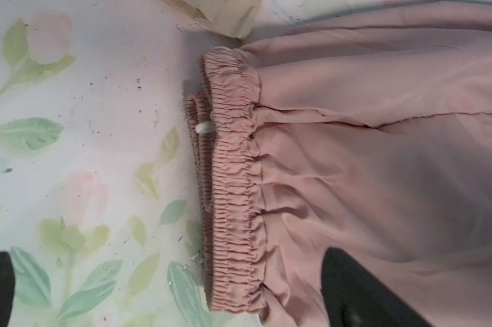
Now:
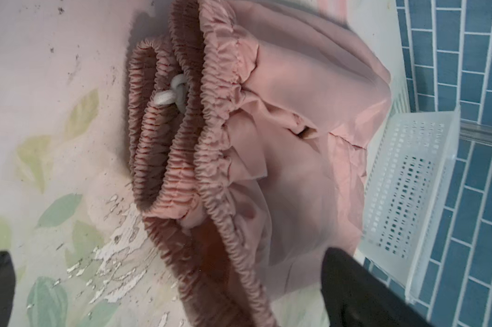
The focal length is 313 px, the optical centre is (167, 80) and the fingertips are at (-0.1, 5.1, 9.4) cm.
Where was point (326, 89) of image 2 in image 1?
[350, 79]
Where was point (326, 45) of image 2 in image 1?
[367, 37]
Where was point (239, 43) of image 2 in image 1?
[243, 76]
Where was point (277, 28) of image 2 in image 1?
[298, 47]
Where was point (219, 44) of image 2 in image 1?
[223, 81]
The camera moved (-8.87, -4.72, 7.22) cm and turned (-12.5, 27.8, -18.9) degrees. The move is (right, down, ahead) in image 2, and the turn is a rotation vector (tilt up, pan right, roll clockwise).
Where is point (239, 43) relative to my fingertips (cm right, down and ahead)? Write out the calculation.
Same point in image 1: (243, 76)
Lens distortion: small
Without the rotation = (243, 76) rotated by (12.5, -27.8, 18.9) degrees = (99, 6)
Disparity in x = 99 - 239 = -140 px
Pixels from centre = 99 - 167 = -68 px
Depth = (focal length * move right - pixels from centre * move ahead) / disparity = (313 * (-8.87) - (-68) * 7.22) / (-140) = (-2776.31 - (-490.96)) / (-140) = -2285.35 / (-140) = 16.3 cm
Right of the camera = (x - centre x) * depth / focal length = (239 - 167) * 16.3 / 313 = 3.7 cm
Down from the camera = (y - centre y) * depth / focal length = (43 - 80) * 16.3 / 313 = -1.9 cm
From the fingertips = (right, down, depth) - fingertips = (3.7, -1.9, 16.3) - (-0.1, 5.1, 9.4) = (3.8, -7.0, 6.9) cm
Between the fingers? no
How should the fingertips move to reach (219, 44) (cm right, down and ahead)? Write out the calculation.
Same point in image 1: (223, 81)
Lens distortion: small
Without the rotation = (223, 81) rotated by (12.5, -27.8, 18.9) degrees = (78, 3)
Disparity in x = 78 - 219 = -141 px
Pixels from centre = 78 - 167 = -89 px
Depth = (focal length * move right - pixels from centre * move ahead) / disparity = (313 * (-8.87) - (-89) * 7.22) / (-141) = (-2776.31 - (-642.58)) / (-141) = -2133.73 / (-141) = 15.1 cm
Right of the camera = (x - centre x) * depth / focal length = (219 - 167) * 15.1 / 313 = 2.5 cm
Down from the camera = (y - centre y) * depth / focal length = (44 - 80) * 15.1 / 313 = -1.7 cm
From the fingertips = (right, down, depth) - fingertips = (2.5, -1.7, 15.1) - (-0.1, 5.1, 9.4) = (2.6, -6.8, 5.7) cm
Between the fingers? no
